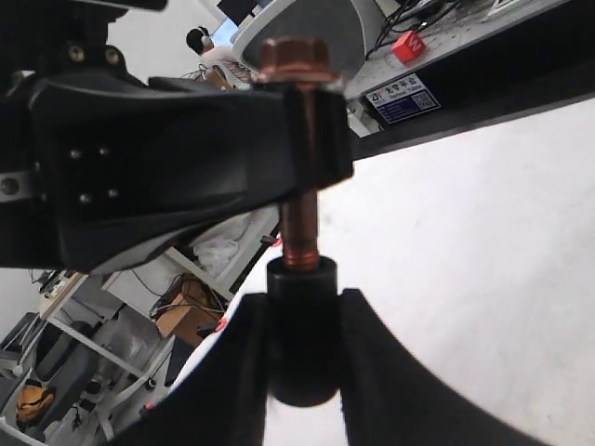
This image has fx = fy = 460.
Estimate the distance from the camera to the point at pixel (302, 340). Measure in millimeters. Leave out the unit.
107

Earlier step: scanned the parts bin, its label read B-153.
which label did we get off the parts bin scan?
B-153

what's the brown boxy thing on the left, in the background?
a cardboard box

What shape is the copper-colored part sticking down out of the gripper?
It's a narrow cylinder with a wider head on top.

how much further is pixel (483, 286) than pixel (143, 427) from the cam
Measure in millimeters. Leave out the unit.
312

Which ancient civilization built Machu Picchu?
The Inca

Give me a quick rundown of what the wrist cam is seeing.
A black gripper is in the foreground with a copper-colored bolt-like part running through it, over a white tabletop. The view is tilted, with a dark rail carrying a label along the far side of the table. Behind that is a cluttered room with a person, a cardboard box and some furniture.

quick check: pixel (235, 139) or pixel (459, 100) closer to cam?
pixel (235, 139)

